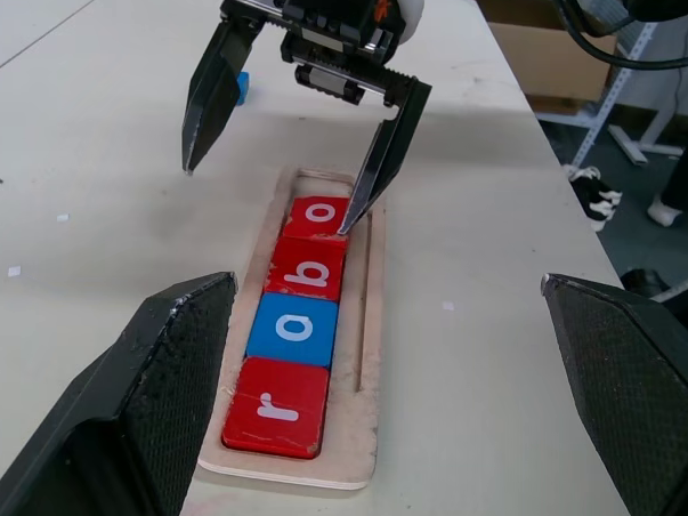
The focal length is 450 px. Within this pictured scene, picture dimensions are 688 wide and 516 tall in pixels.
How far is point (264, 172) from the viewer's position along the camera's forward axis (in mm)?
256

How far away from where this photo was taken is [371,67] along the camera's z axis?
0.204 metres

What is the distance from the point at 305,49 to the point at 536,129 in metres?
0.214

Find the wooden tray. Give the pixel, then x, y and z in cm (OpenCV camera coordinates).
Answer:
(372, 356), at (1.1, 3.9, 17.7)

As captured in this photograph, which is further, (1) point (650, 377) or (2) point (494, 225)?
(2) point (494, 225)

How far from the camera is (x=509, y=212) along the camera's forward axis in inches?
10.36

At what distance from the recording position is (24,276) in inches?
7.15

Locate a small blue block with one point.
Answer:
[244,87]

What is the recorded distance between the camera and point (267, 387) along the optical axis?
0.517 feet

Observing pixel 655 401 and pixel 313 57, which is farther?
pixel 313 57

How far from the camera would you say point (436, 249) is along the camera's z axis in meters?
0.233

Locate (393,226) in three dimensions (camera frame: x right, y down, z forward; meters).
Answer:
(0.026, -0.017, 0.240)

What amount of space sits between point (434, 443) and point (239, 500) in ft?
0.226

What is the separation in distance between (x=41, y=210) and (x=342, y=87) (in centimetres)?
15.2

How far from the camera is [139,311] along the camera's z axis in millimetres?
75

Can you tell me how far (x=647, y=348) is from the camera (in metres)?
0.069

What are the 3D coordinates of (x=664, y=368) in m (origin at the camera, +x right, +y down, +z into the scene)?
(0.047, 0.016, 0.065)

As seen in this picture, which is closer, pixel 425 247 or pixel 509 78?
pixel 425 247
